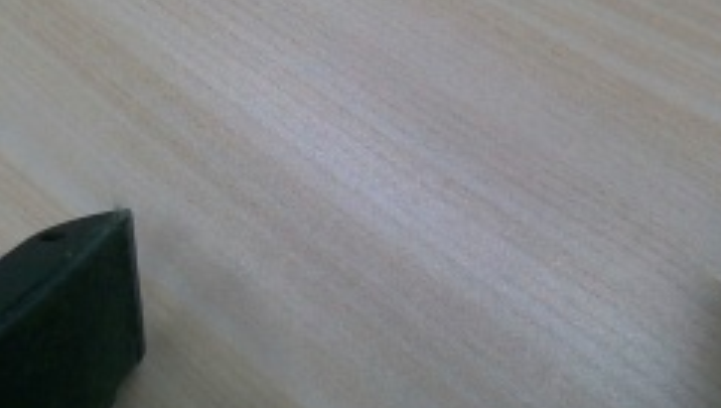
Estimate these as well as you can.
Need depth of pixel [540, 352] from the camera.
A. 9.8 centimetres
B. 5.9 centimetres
A.
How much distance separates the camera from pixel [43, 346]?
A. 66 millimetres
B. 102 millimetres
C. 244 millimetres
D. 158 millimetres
A.
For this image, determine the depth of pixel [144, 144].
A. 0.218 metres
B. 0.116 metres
B.
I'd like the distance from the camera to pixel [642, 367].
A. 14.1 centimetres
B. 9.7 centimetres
B.
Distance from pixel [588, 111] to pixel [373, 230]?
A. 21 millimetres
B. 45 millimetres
B.
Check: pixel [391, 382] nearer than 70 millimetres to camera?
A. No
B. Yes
A.
